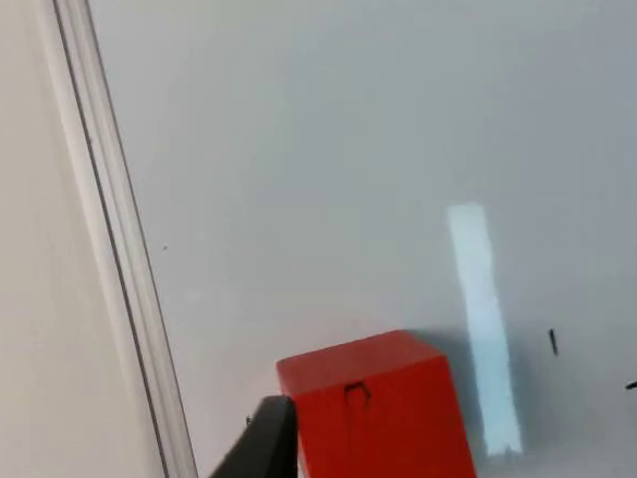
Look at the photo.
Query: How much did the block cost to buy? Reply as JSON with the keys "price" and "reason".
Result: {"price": null, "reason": "The photo can't show what the block cost."}
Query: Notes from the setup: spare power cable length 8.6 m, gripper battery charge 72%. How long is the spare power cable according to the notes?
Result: 8.6 m
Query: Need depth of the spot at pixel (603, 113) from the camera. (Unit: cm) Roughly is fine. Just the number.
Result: 29
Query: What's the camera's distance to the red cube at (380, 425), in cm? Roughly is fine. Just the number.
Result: 20
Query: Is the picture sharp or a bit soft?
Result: A bit soft
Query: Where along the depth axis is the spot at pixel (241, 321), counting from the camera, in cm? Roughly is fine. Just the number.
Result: 25
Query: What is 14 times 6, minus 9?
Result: 75
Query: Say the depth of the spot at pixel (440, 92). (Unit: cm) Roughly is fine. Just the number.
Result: 27
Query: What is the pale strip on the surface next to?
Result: The pale strip is next to the red block.
